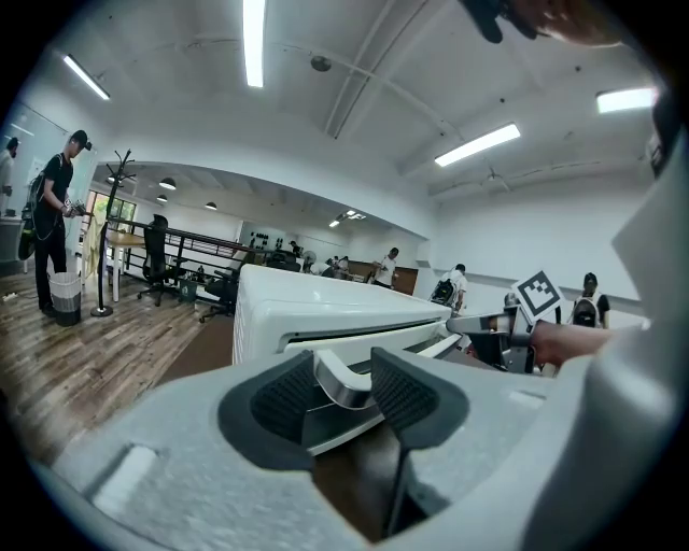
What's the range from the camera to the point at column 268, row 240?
Around 4.48 m.
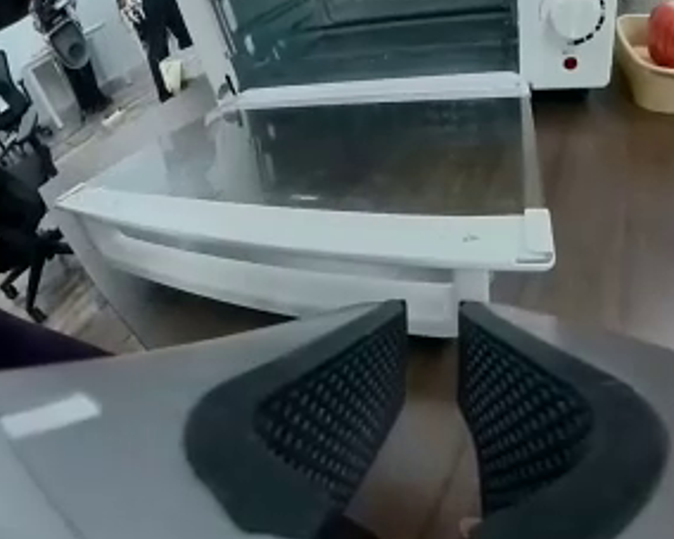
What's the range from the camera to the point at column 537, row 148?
Around 0.25 m.
